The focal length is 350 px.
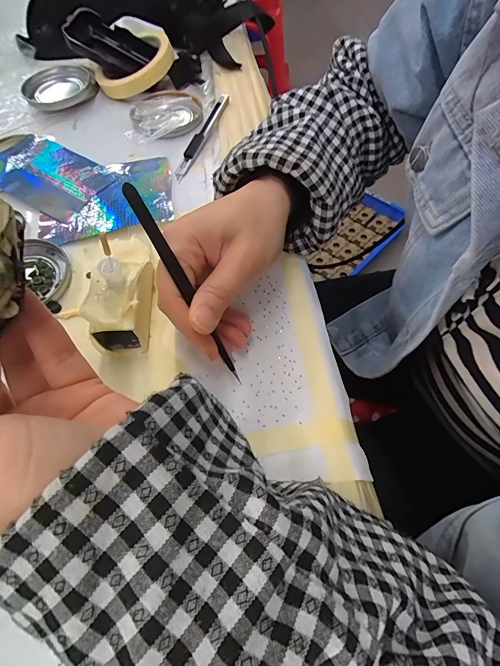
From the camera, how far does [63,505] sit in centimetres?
8.9

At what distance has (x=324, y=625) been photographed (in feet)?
0.310

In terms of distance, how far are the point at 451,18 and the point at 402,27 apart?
4.9 centimetres

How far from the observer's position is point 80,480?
0.298ft

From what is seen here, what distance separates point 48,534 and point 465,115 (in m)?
0.274

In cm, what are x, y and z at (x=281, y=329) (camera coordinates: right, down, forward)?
(2.3, -0.3, 25.7)

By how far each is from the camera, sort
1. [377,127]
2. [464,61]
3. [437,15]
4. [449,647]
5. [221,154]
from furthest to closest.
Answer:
[221,154] > [377,127] > [437,15] > [464,61] > [449,647]

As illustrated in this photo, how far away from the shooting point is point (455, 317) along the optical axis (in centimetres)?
22.0

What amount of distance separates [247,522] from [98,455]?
47 mm

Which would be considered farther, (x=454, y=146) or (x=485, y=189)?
(x=454, y=146)

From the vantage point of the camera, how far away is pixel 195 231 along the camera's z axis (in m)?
0.209

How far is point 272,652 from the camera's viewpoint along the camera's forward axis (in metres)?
0.087

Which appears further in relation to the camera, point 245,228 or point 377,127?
point 377,127

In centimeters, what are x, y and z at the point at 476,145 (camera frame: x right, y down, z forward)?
(10.3, -8.5, 16.0)

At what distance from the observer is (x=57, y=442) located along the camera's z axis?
4.07 inches

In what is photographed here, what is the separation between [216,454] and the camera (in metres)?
0.121

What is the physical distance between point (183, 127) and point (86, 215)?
0.504 feet

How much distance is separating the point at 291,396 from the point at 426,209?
15.5 cm

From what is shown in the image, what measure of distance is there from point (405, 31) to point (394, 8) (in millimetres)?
26

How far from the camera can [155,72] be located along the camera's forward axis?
1.308 ft

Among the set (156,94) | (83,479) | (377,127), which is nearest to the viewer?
(83,479)

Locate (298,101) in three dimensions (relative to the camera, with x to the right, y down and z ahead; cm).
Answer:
(4.0, -19.4, 29.4)

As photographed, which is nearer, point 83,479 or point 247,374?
point 83,479
